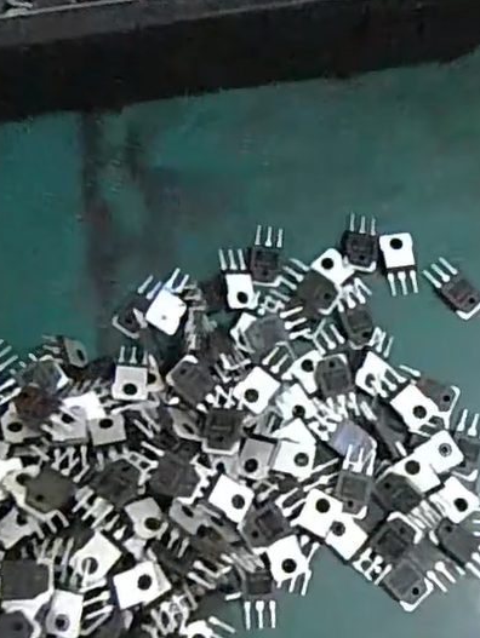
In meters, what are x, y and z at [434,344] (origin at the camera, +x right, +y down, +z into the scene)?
(0.093, 0.012, 0.351)

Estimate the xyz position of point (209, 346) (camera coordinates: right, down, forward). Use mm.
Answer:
(-14, 13, 331)

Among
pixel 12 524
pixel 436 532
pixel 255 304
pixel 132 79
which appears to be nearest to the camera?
pixel 12 524

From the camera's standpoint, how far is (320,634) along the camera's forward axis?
30.9 cm

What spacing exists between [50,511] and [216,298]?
126 millimetres

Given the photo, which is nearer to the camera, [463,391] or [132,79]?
[463,391]

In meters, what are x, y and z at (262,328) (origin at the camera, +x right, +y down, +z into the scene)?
(0.010, 0.005, 0.342)

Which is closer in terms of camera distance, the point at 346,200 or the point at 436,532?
the point at 436,532

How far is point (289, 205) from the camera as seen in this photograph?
1.231 ft

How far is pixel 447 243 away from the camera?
0.37m

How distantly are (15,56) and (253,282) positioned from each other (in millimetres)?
180

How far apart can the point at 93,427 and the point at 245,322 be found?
8.5 centimetres

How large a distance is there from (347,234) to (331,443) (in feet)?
0.35

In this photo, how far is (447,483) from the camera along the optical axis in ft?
1.06

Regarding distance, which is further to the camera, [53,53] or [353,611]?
[53,53]

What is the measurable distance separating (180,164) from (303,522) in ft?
0.63

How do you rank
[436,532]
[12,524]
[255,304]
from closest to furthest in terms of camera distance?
[12,524] → [436,532] → [255,304]

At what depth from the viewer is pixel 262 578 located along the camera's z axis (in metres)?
0.31

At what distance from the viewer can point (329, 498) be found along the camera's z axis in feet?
1.04

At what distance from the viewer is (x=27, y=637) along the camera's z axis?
276 mm

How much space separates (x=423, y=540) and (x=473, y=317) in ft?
0.36

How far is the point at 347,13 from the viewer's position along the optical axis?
0.40 m

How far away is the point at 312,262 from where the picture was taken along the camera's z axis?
361 millimetres
